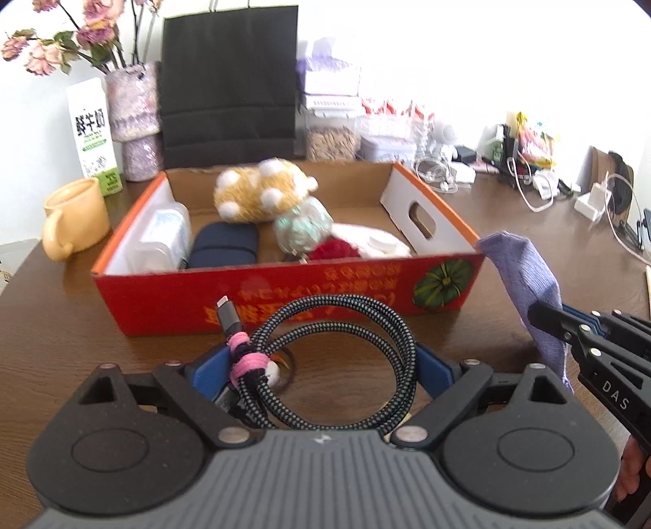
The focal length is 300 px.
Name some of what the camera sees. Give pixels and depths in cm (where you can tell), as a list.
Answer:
- red cardboard box (285,293)
- yellow plush toy (261,191): 28.9 cm
- yellow mug (75,220): 29.9 cm
- milk carton (96,134): 39.5 cm
- clear plastic container (163,240)
- black paper bag (228,81): 44.4 cm

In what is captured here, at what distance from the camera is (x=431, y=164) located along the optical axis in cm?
60.5

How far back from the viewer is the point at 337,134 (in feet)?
1.753

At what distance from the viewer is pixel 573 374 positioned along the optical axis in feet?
0.689

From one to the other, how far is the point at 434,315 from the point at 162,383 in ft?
0.812

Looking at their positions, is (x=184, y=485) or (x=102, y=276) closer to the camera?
(x=184, y=485)

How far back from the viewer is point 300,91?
0.475 metres

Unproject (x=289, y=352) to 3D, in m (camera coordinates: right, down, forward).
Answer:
(-0.026, 0.063, 0.232)

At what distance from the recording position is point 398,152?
0.557m

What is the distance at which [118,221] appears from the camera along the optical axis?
0.393 meters

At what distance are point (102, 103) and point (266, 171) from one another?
1.339 ft

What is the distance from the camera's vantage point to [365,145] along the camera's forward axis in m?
0.567

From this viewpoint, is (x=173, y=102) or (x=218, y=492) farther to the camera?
(x=173, y=102)

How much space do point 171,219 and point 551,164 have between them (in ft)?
3.274

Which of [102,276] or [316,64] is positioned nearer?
[102,276]

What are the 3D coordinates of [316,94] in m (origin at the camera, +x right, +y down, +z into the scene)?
(-0.012, -0.307, 0.461)

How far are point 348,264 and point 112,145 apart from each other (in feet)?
1.707

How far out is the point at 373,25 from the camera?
0.490m
